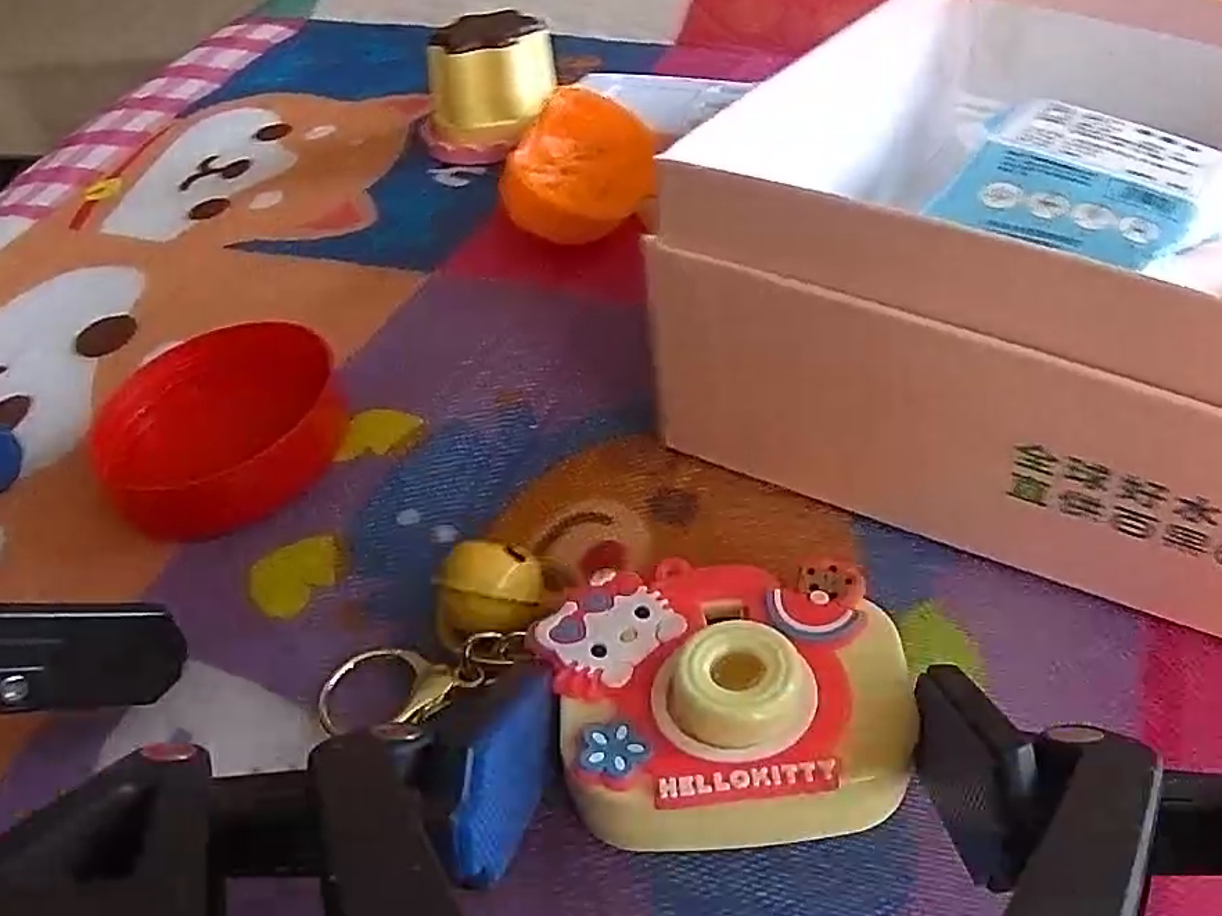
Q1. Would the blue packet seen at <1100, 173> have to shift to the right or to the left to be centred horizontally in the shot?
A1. left

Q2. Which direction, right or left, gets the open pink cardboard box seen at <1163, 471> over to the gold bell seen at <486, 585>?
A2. left

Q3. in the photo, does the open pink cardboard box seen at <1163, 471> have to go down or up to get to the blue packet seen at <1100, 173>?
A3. up

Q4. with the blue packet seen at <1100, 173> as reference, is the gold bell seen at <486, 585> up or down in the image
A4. down

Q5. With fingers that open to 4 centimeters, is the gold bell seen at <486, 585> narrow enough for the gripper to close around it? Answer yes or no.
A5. Yes.

